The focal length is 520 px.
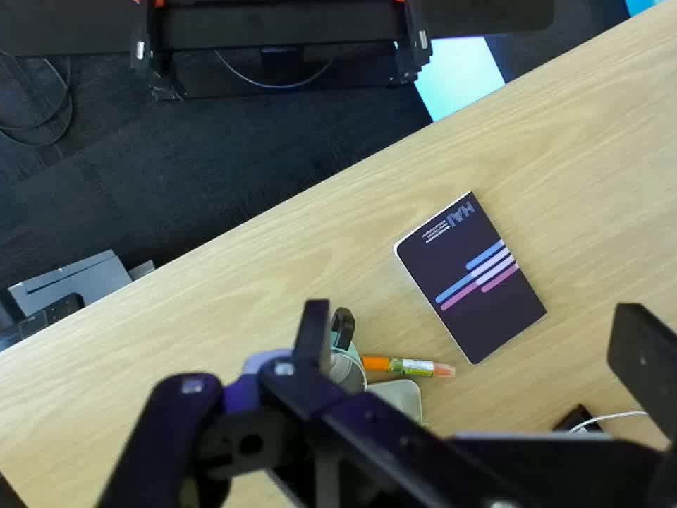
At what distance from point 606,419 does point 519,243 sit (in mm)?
315

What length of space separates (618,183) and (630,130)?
7.4cm

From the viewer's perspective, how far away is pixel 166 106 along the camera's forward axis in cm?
137.0

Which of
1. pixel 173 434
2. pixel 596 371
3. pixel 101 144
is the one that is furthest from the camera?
pixel 101 144

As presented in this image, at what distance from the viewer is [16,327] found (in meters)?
0.761

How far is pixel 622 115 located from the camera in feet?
2.248

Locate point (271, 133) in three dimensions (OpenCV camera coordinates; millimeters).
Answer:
(-178, -321, 1403)

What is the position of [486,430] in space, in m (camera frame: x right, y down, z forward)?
(0.220, 0.262, 0.750)

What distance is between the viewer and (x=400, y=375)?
72.7 centimetres

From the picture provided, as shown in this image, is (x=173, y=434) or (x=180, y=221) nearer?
(x=173, y=434)

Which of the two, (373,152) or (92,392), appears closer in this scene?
(92,392)

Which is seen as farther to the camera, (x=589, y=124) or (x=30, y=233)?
(x=30, y=233)

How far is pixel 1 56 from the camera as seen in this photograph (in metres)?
1.318

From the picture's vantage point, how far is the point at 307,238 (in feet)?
2.253

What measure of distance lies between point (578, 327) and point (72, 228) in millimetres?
1250

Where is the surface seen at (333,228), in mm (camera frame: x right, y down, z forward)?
(-5, -33, 686)

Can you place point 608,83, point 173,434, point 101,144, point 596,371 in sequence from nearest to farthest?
point 173,434
point 608,83
point 596,371
point 101,144

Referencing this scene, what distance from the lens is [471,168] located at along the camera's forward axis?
683mm

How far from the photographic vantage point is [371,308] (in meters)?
0.707

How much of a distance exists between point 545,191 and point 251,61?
2.866 feet

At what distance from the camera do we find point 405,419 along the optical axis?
9.1 cm

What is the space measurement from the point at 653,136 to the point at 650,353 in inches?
27.22

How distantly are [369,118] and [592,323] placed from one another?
2.886ft
